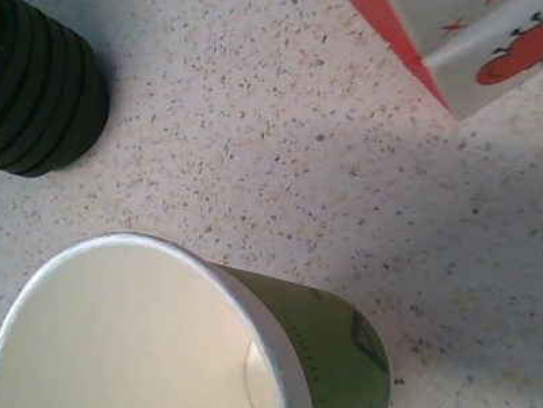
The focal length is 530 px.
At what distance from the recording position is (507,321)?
186 millimetres

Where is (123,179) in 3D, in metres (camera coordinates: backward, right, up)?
(-0.299, -0.082, 0.013)

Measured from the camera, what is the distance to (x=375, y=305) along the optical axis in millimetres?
211

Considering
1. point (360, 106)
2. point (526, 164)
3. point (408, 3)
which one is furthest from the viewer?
point (360, 106)

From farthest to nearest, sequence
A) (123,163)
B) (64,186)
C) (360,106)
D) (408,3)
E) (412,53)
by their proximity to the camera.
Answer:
(64,186)
(123,163)
(360,106)
(412,53)
(408,3)

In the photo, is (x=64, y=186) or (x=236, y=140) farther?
(x=64, y=186)

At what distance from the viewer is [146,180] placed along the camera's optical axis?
0.952 ft

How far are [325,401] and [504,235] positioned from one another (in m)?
0.12

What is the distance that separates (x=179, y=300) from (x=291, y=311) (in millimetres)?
48

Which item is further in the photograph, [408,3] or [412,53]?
[412,53]

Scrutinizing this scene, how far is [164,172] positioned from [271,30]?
3.57 inches

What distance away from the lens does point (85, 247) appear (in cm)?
12.0

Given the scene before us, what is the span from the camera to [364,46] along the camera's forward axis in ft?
0.80

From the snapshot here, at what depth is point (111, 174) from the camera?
1.001 ft

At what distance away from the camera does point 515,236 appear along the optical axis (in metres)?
0.19

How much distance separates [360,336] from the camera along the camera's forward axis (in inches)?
6.85

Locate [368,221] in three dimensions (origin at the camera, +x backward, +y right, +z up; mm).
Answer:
(-222, 41, -8)

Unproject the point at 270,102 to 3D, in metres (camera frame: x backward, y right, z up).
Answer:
(-0.262, -0.001, 0.048)

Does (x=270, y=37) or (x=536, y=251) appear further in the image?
(x=270, y=37)

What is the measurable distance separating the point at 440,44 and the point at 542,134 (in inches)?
2.49

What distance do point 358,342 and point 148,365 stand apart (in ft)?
0.22

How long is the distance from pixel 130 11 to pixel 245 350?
224 mm

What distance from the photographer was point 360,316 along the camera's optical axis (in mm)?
202
